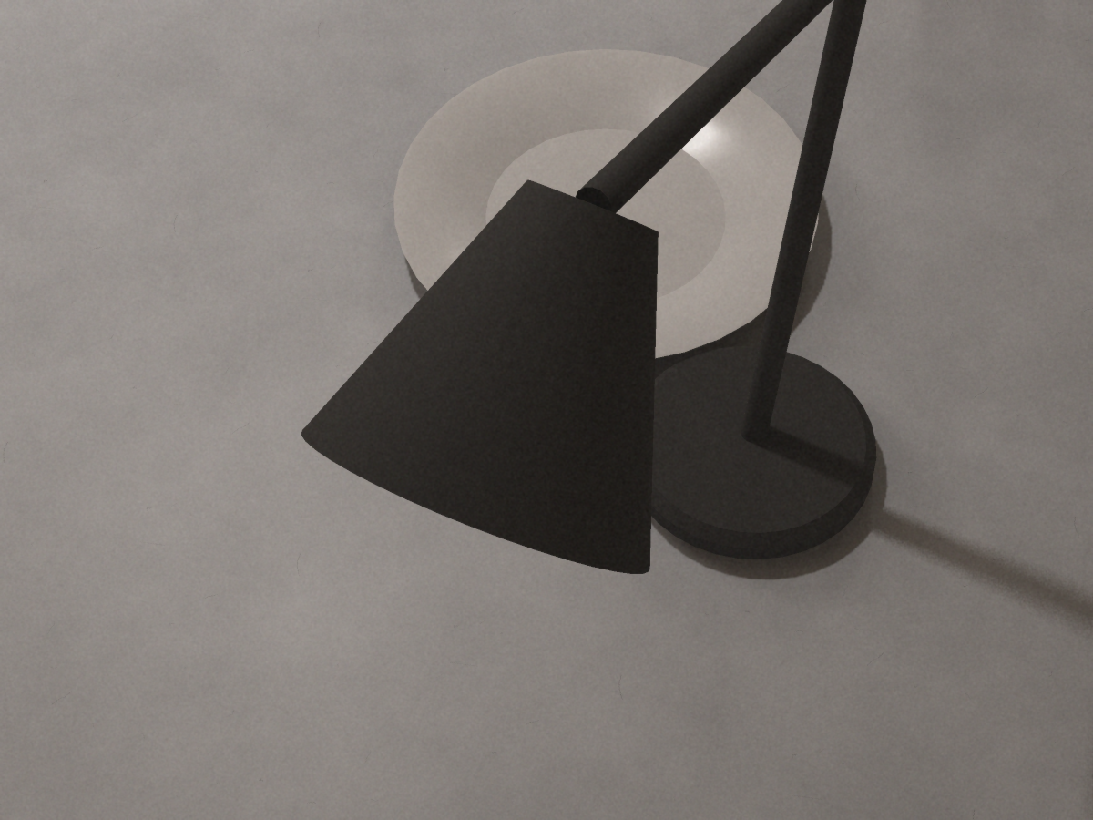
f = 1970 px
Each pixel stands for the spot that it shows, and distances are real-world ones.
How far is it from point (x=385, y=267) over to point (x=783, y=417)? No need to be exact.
~8 inches

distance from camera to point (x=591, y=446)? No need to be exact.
I'd say 21 inches.

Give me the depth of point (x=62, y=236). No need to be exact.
It's about 38 inches away.

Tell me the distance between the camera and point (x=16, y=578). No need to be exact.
Roughly 34 inches.

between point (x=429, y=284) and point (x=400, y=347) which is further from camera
That's point (x=429, y=284).

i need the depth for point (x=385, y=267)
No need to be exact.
38 inches.

